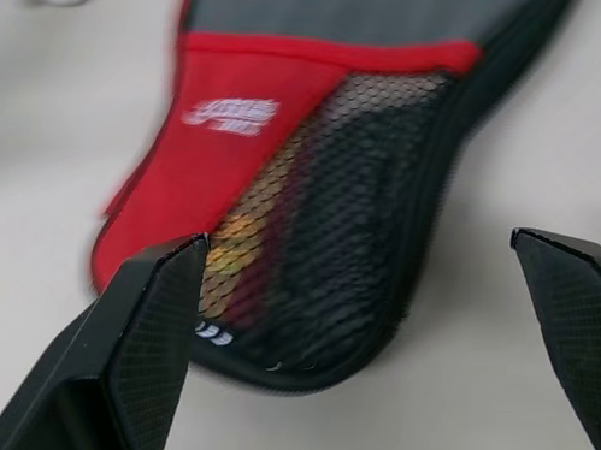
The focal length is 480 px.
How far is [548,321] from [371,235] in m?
0.058

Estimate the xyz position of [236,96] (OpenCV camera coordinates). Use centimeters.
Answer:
(-2.4, -5.0, 18.3)

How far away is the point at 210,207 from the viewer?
164 mm

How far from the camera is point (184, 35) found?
209 mm

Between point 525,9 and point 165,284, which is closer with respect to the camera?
point 165,284

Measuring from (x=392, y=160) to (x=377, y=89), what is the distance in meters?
0.030

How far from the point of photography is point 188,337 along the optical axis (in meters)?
0.093

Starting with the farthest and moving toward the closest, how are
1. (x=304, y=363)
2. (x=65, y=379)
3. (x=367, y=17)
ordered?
(x=367, y=17)
(x=304, y=363)
(x=65, y=379)

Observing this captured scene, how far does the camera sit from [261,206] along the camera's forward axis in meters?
0.157

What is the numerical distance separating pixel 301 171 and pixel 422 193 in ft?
0.131

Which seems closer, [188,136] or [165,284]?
[165,284]

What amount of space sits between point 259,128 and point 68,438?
12.8cm

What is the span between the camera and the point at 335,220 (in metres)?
0.146

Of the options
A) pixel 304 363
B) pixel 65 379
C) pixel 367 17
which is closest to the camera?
pixel 65 379

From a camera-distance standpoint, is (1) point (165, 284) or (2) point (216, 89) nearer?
(1) point (165, 284)

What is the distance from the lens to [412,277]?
136 mm

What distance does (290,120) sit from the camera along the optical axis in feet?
0.549

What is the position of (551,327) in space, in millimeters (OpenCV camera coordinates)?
(48, 20, 91)

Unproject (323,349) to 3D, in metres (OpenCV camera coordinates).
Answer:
(0.006, 0.033, 0.127)

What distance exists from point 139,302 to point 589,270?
0.071 m

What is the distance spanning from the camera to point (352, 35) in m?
0.179

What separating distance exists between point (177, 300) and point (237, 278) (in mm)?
57

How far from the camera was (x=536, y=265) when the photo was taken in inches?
3.83
